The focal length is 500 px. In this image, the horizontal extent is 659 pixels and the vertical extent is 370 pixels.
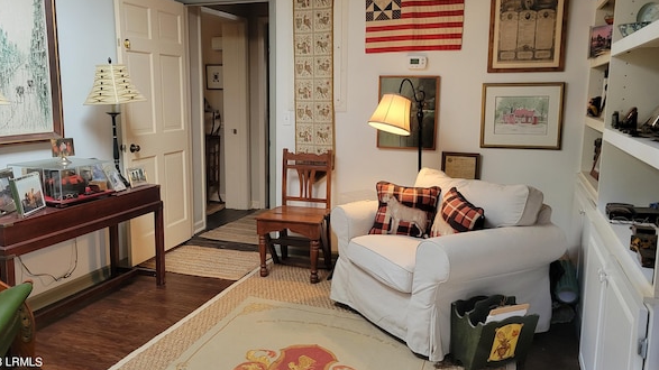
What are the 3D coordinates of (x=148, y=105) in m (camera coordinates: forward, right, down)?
(3.89, -1.42, -0.62)

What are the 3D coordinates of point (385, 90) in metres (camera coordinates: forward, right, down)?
(3.80, 0.43, -0.73)

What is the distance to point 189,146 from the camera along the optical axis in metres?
4.43

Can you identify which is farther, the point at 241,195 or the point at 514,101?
the point at 241,195

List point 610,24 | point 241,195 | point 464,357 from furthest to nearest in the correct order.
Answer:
1. point 241,195
2. point 610,24
3. point 464,357

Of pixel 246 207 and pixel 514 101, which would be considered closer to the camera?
pixel 514 101

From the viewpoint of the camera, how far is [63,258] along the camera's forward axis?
130 inches

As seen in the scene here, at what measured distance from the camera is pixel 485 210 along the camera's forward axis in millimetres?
2804

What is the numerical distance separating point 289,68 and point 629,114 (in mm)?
2608

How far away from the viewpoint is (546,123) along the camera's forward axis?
350 cm

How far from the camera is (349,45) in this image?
12.6ft

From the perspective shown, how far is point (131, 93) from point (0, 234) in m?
1.30

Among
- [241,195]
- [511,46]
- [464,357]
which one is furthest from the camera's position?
[241,195]

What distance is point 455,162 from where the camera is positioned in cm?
371

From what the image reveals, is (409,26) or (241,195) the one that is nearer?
(409,26)

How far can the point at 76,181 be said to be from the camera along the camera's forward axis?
2849 mm

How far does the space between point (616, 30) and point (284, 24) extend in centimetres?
250

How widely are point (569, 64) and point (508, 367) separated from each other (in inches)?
82.5

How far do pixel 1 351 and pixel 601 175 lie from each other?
2747 millimetres

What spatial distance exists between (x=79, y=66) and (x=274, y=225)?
1.71m

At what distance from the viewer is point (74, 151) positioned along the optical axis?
3.30 metres

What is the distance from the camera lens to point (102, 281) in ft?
11.9

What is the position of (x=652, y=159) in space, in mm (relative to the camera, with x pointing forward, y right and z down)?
(1535, 995, -78)
